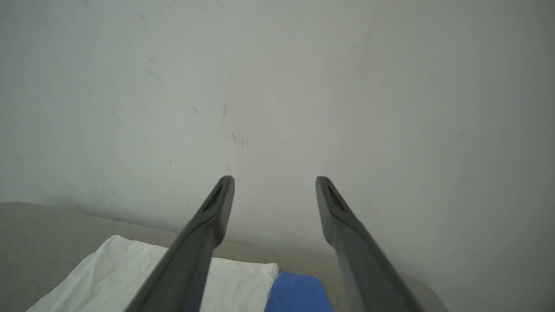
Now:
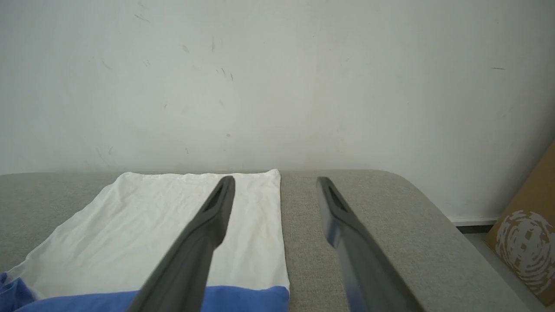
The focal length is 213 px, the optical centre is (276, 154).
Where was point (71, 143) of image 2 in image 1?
[80, 180]
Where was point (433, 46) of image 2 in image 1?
[500, 140]
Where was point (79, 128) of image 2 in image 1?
[88, 168]
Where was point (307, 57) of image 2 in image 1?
[332, 134]
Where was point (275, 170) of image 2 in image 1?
[273, 268]
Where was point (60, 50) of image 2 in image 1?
[75, 95]
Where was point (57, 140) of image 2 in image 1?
[68, 174]
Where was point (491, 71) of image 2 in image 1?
out of view
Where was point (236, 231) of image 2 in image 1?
out of view
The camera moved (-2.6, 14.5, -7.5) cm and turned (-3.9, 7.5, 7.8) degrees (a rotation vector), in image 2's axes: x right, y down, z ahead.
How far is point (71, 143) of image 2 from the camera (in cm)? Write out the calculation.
Match in image 1: (80, 180)
Lens distortion: too large to triangulate
Depth by eye ≈ 58.1 cm
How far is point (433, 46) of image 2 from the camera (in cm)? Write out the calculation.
Match in image 1: (500, 140)
Lens distortion: too large to triangulate
Depth by eye ≈ 46.5 cm
